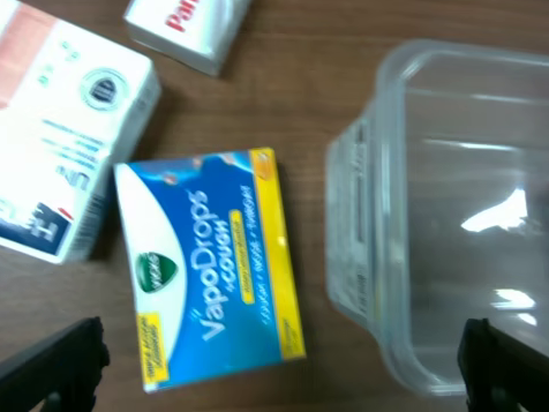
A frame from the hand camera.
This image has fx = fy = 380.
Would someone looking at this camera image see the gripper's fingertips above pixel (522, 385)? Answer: Yes.
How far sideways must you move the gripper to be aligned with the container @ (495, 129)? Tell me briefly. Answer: Around 0.140 m right.
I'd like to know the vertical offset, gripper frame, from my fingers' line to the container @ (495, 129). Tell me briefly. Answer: 0.008 m up.
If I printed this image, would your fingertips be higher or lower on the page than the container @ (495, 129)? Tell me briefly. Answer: In the image, the fingertips appear lower than the container @ (495, 129).
